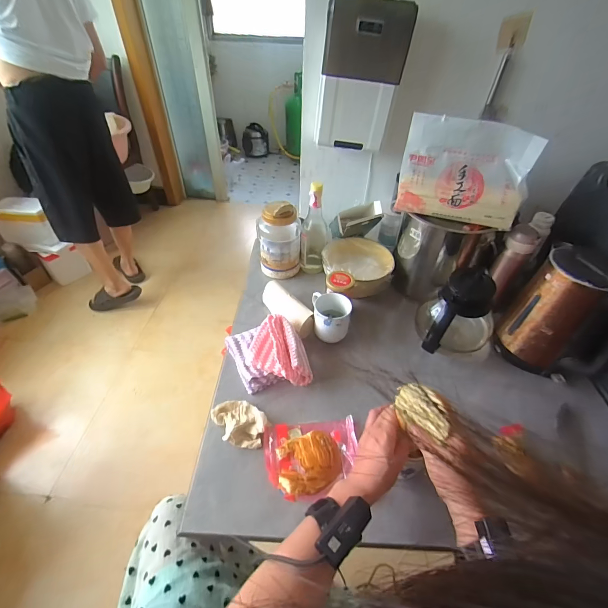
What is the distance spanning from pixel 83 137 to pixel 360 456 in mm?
1427

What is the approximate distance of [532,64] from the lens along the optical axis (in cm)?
94.4

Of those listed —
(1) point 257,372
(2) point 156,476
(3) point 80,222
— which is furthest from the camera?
(3) point 80,222

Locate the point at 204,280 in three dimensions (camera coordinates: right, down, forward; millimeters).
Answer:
(-507, -120, 1688)

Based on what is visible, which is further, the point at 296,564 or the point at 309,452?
the point at 309,452

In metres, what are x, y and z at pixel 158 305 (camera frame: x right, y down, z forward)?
(-0.689, 0.006, 1.570)

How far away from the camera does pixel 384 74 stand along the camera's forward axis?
2.308ft

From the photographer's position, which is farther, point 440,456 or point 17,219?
point 17,219

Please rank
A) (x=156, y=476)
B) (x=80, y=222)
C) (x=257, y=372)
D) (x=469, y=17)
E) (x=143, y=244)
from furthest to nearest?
(x=143, y=244) > (x=80, y=222) > (x=156, y=476) > (x=469, y=17) > (x=257, y=372)

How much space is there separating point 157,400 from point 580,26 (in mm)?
1686

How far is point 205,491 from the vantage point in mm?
531

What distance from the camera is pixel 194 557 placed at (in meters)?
0.52

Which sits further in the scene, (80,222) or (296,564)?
(80,222)

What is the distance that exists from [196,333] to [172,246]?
0.71 meters

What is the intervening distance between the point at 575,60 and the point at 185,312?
156.2 cm

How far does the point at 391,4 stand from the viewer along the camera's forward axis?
2.025ft

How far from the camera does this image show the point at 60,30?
105.2 cm

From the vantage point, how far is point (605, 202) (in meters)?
0.67

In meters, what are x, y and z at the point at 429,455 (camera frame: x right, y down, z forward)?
(0.171, 0.207, 0.452)

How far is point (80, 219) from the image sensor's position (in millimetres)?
1314

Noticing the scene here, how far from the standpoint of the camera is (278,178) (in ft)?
8.39

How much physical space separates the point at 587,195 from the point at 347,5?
0.63m

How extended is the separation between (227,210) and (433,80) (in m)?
1.64
